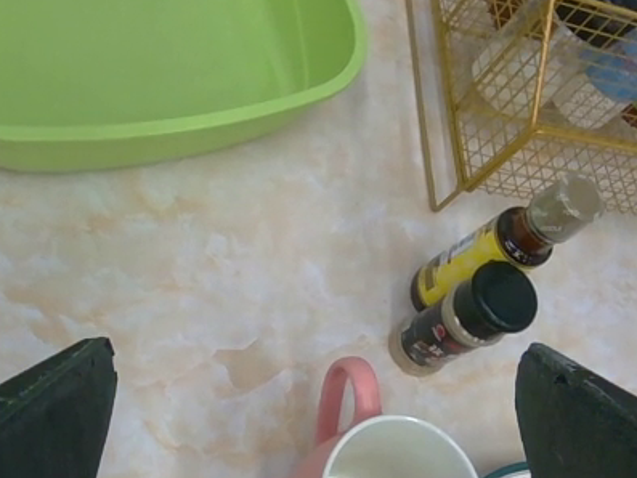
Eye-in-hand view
Along the camera's viewing axis, the spot at pixel <260, 473> is 39 cm out.
By my estimate, the spot at pixel <470, 140> is 55 cm from the camera.
The estimated depth of the spot at pixel <166, 7> from the camera is 50 cm.
The spot at pixel <525, 345> and the spot at pixel <403, 334> sit about 11 cm from each other.
The spot at pixel <525, 345> is at a depth of 49 cm.
The distance between the lens and the spot at pixel <403, 334> is 44 cm.
